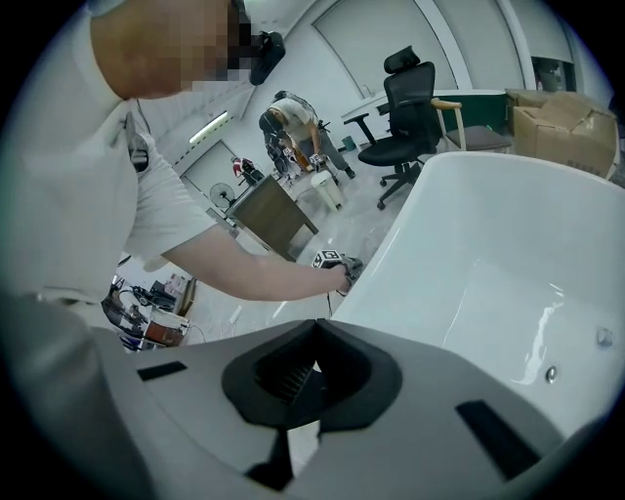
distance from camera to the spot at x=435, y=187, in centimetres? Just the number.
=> 34.6
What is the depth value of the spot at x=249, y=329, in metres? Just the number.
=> 1.255
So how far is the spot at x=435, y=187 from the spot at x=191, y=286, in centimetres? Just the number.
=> 479.4
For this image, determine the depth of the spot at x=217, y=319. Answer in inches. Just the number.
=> 67.1
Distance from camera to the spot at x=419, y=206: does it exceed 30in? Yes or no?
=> No
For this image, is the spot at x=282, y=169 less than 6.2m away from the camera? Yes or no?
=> Yes
